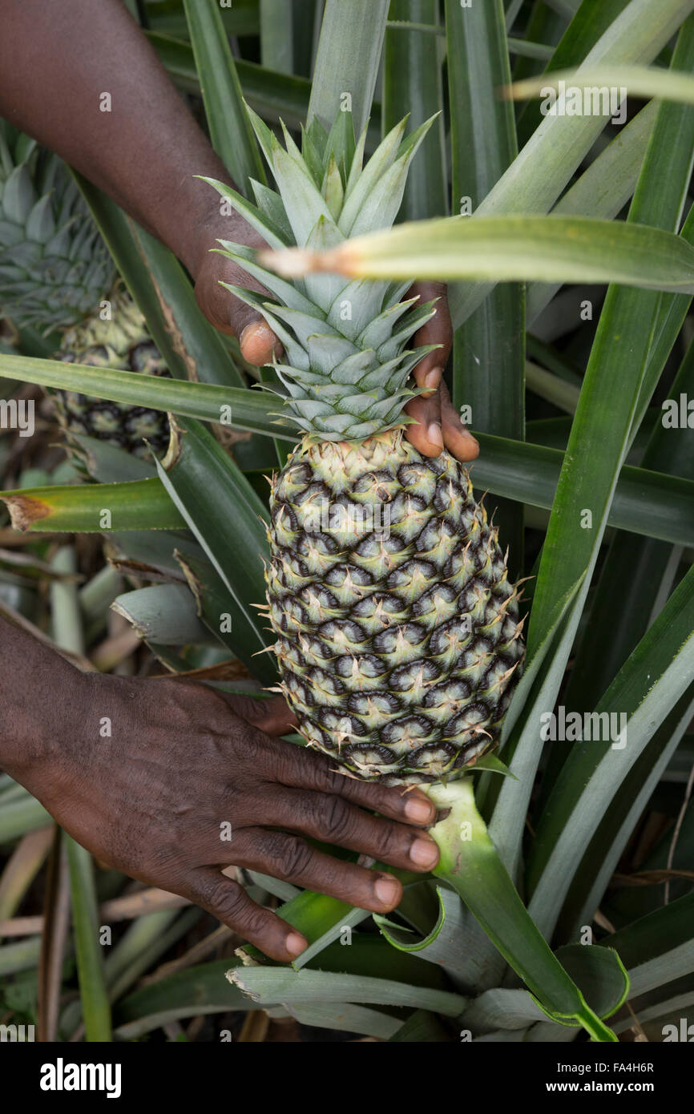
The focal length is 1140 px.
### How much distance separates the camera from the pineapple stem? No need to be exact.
57 centimeters.

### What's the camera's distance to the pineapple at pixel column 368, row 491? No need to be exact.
54 centimeters.

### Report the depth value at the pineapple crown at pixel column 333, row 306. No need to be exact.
52 centimeters.

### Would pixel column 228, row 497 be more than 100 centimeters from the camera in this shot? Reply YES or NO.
NO.

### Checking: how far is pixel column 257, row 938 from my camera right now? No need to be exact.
60 centimeters.

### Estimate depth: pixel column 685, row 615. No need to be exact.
57 centimeters.

